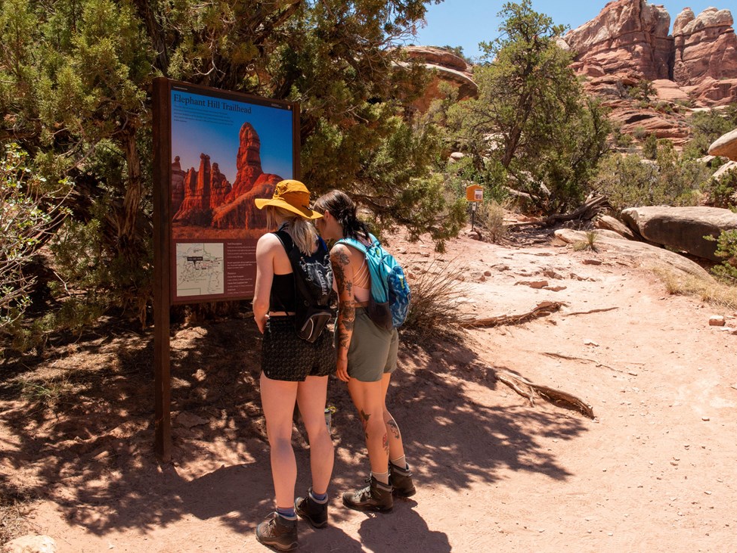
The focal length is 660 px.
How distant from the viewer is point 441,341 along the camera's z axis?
7355 millimetres

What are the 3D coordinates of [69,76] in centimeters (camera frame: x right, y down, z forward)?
(-180, -121, 414)

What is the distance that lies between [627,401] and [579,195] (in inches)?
505

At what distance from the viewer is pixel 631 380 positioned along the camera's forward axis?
7.05 metres

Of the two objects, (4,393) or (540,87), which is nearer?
(4,393)

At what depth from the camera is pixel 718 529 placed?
392cm

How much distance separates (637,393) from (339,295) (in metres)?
4.42

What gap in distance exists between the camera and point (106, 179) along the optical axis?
18.8 ft

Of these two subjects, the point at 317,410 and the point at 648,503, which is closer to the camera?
the point at 317,410

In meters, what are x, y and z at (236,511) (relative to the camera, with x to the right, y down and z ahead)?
(-0.79, 1.42, 4.07)

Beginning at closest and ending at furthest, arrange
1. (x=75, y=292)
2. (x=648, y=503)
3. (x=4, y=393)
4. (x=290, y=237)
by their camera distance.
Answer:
(x=290, y=237) < (x=648, y=503) < (x=4, y=393) < (x=75, y=292)

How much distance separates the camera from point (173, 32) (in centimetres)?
598

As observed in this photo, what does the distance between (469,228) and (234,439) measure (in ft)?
35.8

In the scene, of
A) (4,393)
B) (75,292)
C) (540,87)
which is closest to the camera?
(4,393)

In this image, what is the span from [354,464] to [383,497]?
93cm

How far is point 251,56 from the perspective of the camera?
527 centimetres

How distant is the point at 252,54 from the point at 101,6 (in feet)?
3.72

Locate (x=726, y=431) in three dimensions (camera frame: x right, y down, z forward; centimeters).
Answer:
(326, 141, 580)

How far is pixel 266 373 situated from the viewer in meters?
3.40

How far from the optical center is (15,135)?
500cm

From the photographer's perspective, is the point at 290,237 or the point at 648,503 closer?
the point at 290,237

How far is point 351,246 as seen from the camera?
11.8 feet

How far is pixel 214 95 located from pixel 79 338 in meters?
3.02
